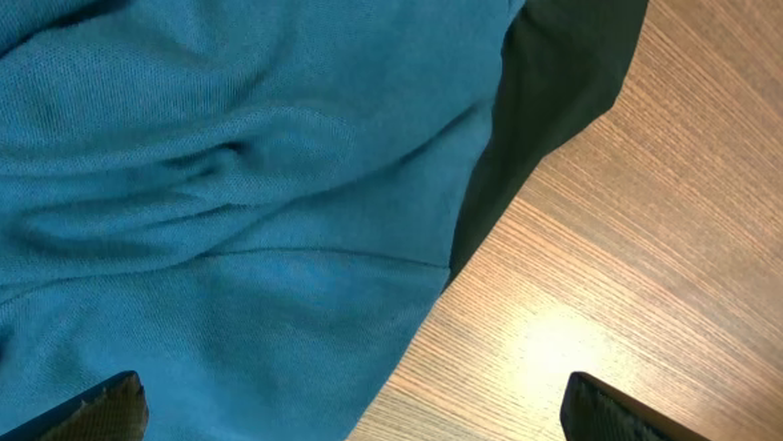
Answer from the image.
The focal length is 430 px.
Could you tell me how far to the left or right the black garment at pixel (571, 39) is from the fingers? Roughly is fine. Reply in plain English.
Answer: With respect to the gripper tips, the lateral displacement of the black garment at pixel (571, 39) is 11 cm to the right.
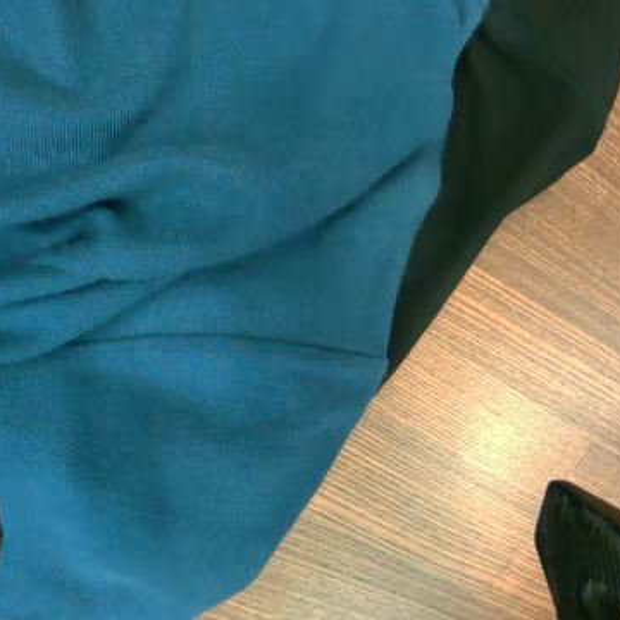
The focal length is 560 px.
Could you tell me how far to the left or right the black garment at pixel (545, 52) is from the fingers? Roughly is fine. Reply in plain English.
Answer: With respect to the gripper tips, the lateral displacement of the black garment at pixel (545, 52) is 11 cm to the right.
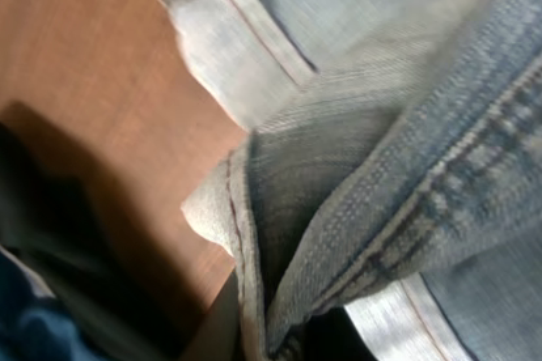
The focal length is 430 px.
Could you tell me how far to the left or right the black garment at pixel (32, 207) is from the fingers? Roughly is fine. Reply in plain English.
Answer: With respect to the gripper tips, the lateral displacement of the black garment at pixel (32, 207) is 10 cm to the left.
